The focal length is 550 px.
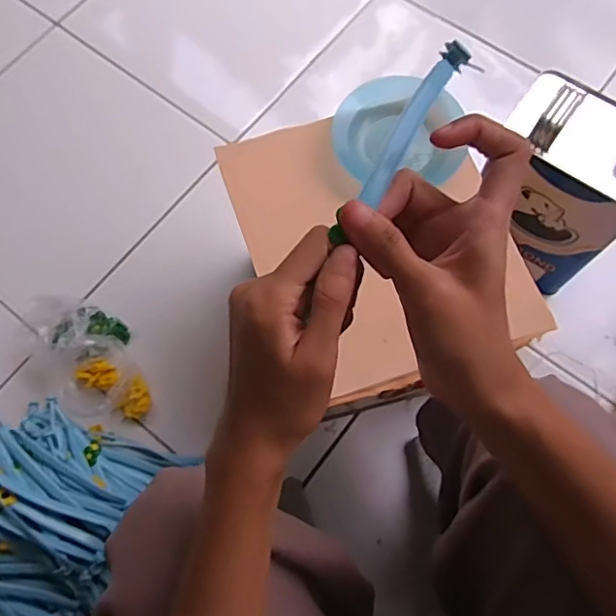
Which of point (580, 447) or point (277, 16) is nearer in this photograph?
point (580, 447)

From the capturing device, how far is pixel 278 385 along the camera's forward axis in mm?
242

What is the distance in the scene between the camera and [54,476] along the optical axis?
58.1 centimetres

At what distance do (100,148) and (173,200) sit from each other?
0.548ft

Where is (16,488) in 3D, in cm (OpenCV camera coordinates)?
(-29.7, 18.5, 55.8)

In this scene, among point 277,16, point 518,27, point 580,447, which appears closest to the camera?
point 580,447

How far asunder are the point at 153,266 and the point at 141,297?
4.9 cm

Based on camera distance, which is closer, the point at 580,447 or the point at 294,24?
the point at 580,447

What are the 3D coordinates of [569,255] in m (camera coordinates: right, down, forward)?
(0.305, -0.062, 0.637)

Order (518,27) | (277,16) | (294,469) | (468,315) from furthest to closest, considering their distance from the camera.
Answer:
(518,27) > (277,16) > (294,469) > (468,315)

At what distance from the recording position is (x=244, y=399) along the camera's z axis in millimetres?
257

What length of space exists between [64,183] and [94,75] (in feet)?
0.620

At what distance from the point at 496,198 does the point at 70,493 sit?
0.537 m

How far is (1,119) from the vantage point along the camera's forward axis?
34.37 inches

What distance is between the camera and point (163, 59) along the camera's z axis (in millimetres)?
1022

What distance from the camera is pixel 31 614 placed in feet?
1.831

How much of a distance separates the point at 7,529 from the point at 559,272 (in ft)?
2.236

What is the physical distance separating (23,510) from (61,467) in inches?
2.21

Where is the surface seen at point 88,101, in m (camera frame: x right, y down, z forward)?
(-0.359, -0.338, 0.893)

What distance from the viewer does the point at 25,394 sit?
708mm

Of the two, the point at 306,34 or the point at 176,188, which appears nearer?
the point at 176,188

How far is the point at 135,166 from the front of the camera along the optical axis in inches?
34.24

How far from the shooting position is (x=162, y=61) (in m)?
1.023
